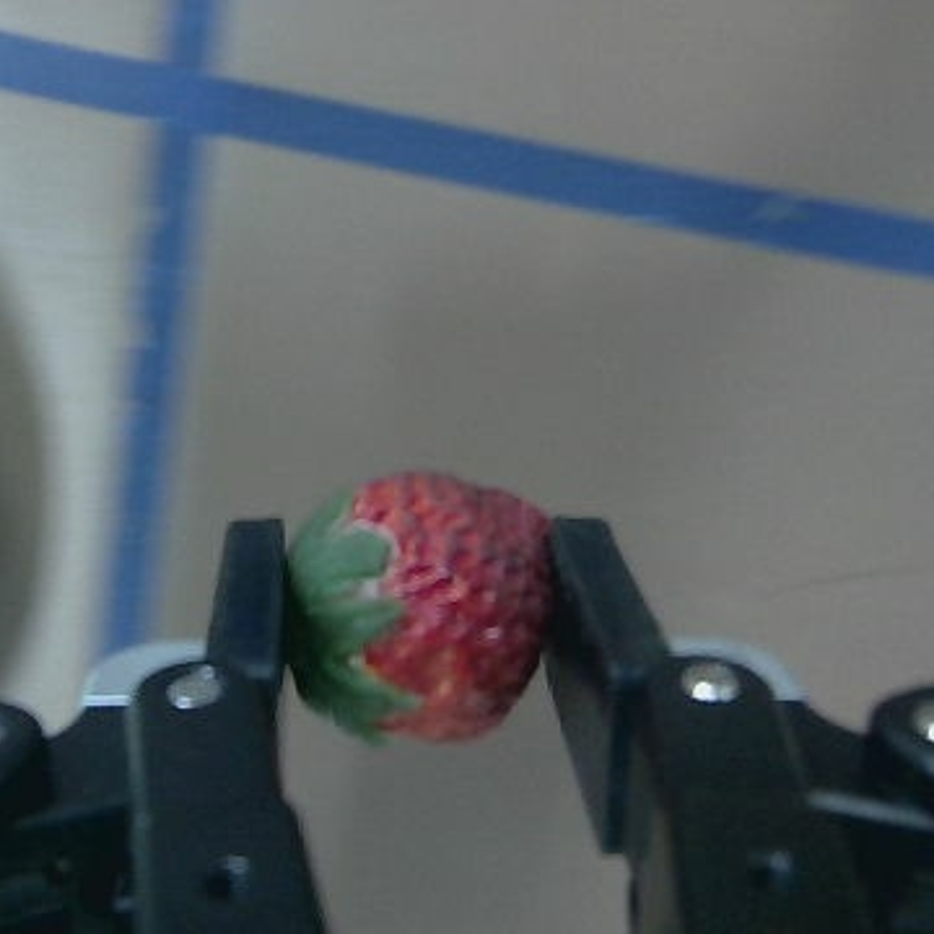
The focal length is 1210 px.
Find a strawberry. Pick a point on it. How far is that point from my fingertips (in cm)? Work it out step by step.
Where the fingertips would meet: pixel (419, 601), depth: about 15.9 cm
Strawberry: pixel (424, 572), depth: about 13.5 cm
Forward = object depth - fingertip depth = 13.5 - 15.9 = -2.4 cm
Right of the fingertips: about -0.1 cm
Down from the fingertips: about -0.9 cm
Total distance = sqrt(forward^2 + right^2 + down^2) = sqrt((-2.4)^2 + (-0.1)^2 + (-0.9)^2) = 2.6 cm
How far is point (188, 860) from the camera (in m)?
0.08
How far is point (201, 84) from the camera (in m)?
0.20
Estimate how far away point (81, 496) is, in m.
0.21
